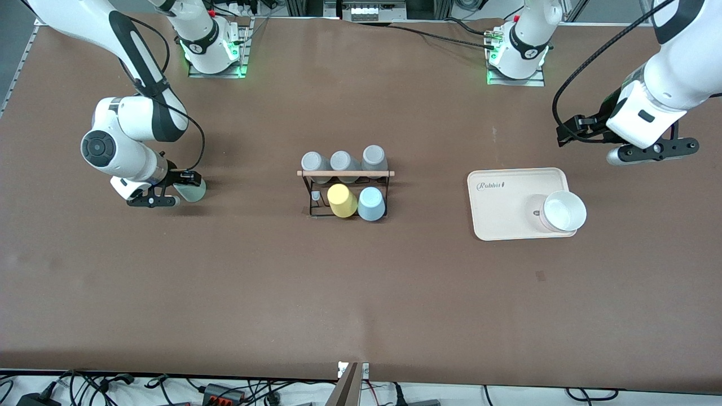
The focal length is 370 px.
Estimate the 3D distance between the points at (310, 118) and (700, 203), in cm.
123.7
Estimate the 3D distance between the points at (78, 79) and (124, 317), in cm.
84.3
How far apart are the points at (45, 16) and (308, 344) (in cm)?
88.3
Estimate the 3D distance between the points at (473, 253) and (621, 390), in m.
0.502
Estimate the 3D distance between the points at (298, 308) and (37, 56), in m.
1.303
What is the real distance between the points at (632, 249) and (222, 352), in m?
1.196
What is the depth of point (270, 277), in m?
1.047
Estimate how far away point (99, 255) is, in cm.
106.8
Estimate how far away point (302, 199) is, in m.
1.125
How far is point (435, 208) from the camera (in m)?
1.113
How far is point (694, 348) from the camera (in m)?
0.990
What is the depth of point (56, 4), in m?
0.619
